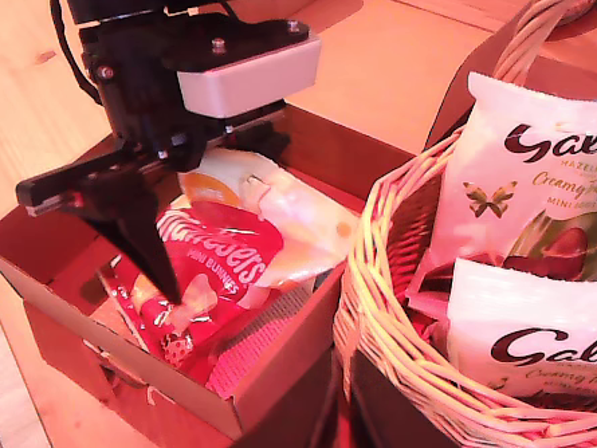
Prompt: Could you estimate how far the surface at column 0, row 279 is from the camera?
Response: 43.7 centimeters.

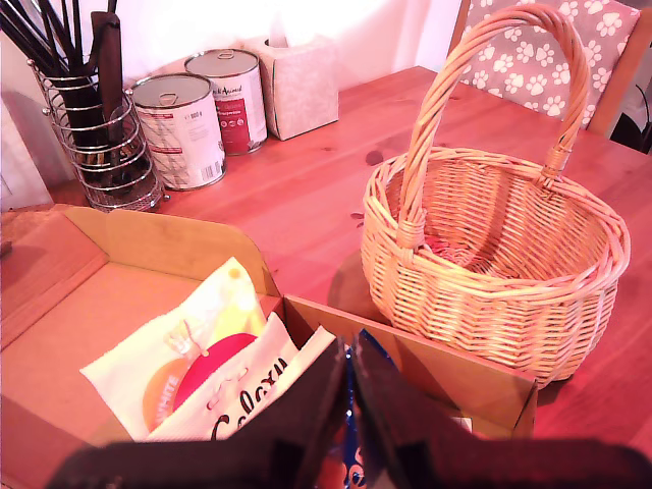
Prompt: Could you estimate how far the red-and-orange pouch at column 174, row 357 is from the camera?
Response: 27.4 centimeters.

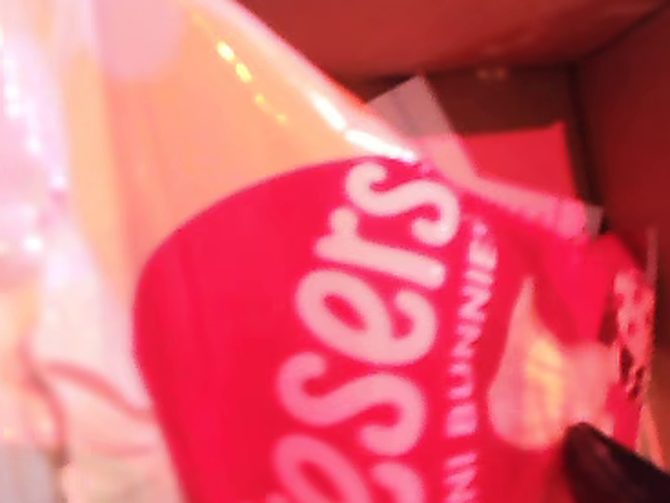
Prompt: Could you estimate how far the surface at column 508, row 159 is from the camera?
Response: 17.7 centimeters.

